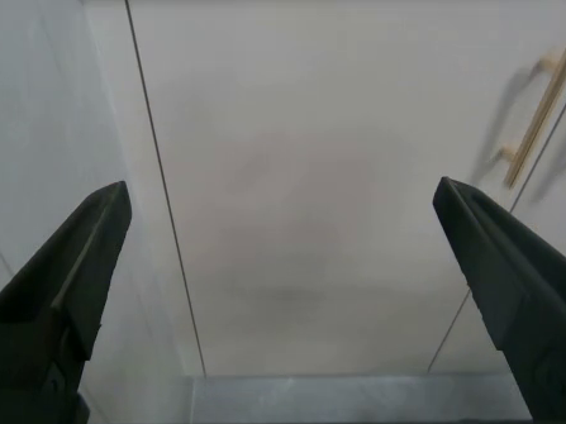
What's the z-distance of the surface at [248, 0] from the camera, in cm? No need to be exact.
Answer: 32 centimetres
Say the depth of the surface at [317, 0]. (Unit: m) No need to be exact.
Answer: 0.32 metres
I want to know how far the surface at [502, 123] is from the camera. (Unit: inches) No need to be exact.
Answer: 17 inches
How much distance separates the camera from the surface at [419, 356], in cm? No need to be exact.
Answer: 75 centimetres
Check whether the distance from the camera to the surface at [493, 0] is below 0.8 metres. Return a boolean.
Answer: true
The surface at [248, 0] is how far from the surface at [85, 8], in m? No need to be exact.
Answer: 0.13 metres
